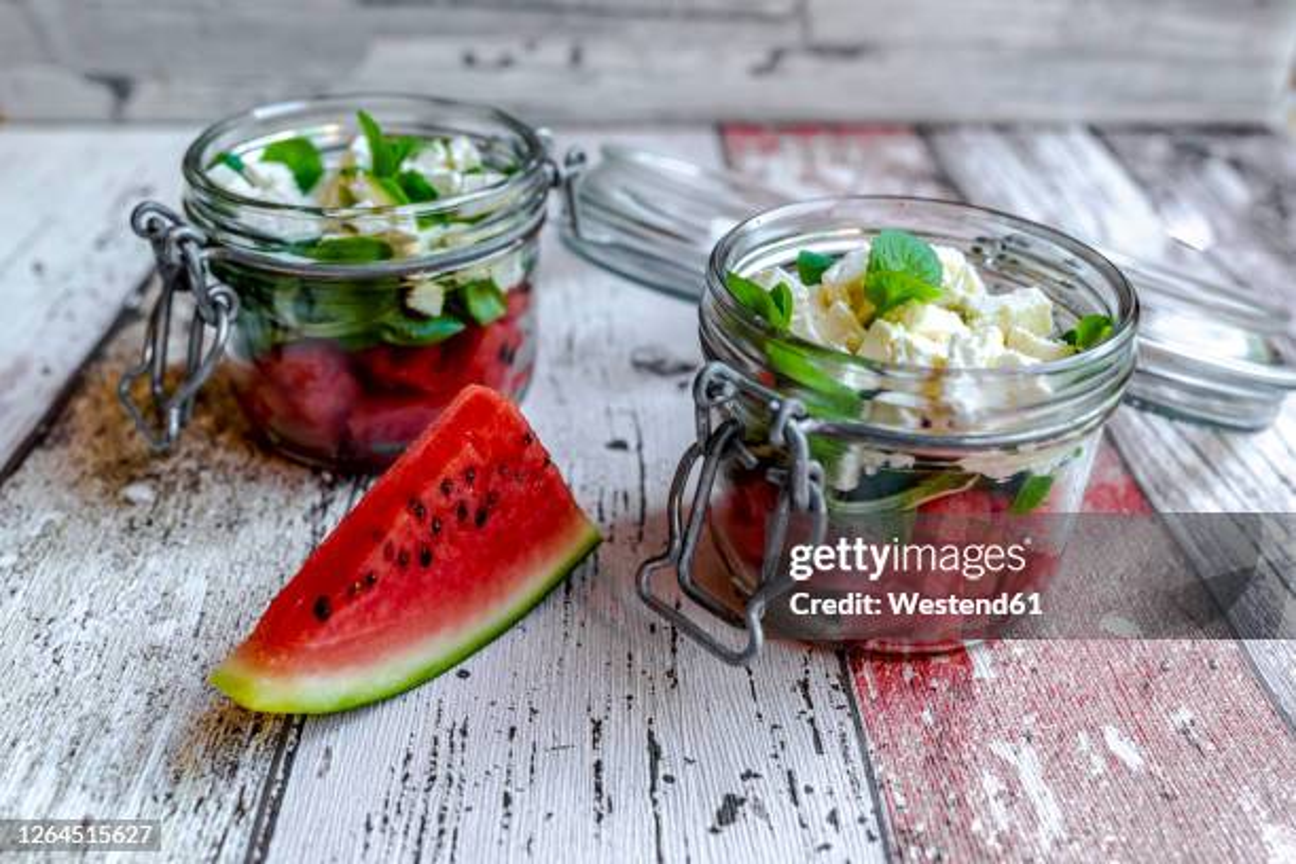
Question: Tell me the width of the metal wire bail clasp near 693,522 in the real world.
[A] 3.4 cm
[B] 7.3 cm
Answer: A

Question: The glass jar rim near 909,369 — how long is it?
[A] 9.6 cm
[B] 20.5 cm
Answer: A

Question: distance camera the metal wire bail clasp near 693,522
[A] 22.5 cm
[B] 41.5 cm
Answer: B

